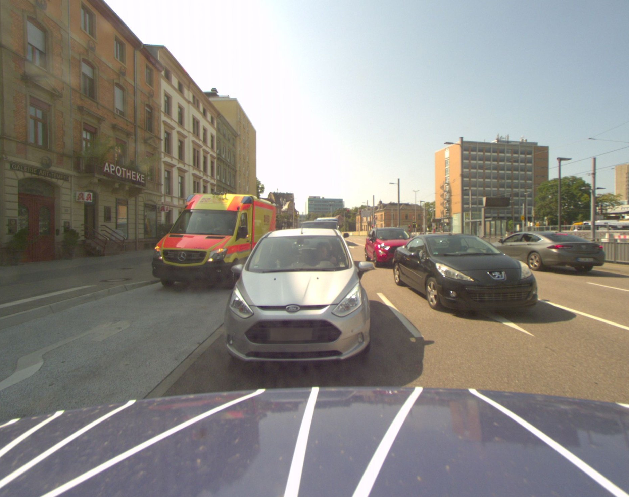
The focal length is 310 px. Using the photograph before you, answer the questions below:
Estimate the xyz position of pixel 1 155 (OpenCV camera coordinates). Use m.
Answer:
(-12.95, -3.87, 12.56)

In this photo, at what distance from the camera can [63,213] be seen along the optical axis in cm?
1565

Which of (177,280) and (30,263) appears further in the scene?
(30,263)

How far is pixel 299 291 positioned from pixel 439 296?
2787mm

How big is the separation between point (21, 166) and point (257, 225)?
11739 mm

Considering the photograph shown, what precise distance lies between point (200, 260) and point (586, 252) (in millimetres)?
10816

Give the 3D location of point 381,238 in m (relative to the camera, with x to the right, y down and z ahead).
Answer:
(2.95, -0.46, 13.47)

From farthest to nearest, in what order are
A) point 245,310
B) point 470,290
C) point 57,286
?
point 57,286, point 470,290, point 245,310

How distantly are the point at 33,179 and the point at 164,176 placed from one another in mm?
12461

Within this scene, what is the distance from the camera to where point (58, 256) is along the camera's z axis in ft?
51.1

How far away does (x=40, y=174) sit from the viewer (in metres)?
14.2

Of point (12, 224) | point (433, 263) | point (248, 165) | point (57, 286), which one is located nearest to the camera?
point (433, 263)

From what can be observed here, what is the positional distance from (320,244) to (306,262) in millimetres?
1325

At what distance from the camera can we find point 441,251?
7.61 meters

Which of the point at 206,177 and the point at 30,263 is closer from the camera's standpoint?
the point at 30,263

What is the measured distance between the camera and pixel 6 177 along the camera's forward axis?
12.7 metres

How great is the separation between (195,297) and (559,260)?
10994mm

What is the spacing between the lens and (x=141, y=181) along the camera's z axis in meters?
20.8

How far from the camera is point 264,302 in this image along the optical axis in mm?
3402

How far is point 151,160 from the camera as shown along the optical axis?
20.9 meters

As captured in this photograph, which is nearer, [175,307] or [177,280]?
[175,307]

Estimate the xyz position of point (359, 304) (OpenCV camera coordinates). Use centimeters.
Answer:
(52, 64, 355)

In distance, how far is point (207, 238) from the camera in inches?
318
